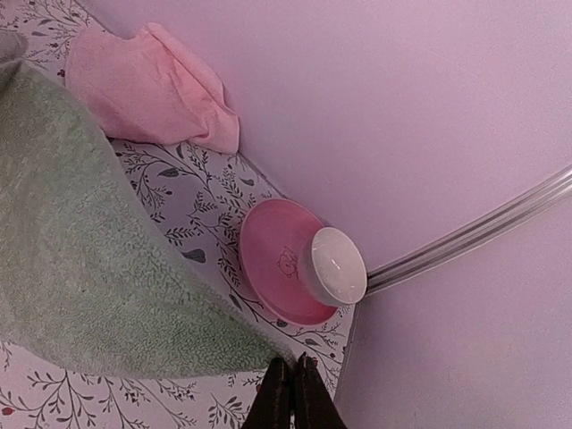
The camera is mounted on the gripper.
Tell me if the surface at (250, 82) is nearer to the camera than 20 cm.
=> No.
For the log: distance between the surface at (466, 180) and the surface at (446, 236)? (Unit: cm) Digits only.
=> 11.6
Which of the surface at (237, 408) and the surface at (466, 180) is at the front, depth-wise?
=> surface at (237, 408)
